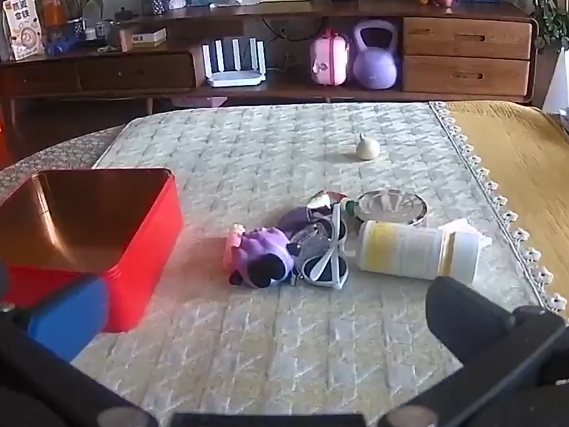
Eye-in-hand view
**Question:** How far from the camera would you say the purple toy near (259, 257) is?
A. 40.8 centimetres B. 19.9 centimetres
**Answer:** A. 40.8 centimetres

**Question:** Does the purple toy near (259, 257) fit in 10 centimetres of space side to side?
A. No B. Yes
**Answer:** B. Yes

